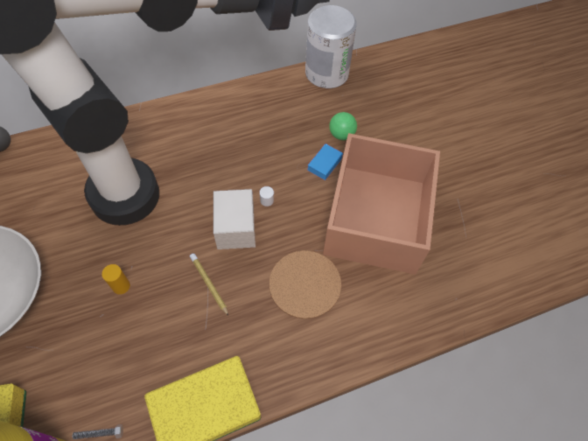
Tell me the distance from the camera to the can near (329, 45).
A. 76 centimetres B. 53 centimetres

A.

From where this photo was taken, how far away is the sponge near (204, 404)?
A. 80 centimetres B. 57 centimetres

B.

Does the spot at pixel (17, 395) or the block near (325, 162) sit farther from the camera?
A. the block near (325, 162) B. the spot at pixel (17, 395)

A.

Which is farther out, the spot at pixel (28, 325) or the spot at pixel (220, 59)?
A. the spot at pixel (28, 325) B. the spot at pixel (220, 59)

B.

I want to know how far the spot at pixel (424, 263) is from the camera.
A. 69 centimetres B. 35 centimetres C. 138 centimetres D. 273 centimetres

A.

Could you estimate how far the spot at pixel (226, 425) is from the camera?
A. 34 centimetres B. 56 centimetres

B.

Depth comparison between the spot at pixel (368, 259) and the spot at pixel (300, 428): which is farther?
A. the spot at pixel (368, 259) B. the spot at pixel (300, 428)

B.

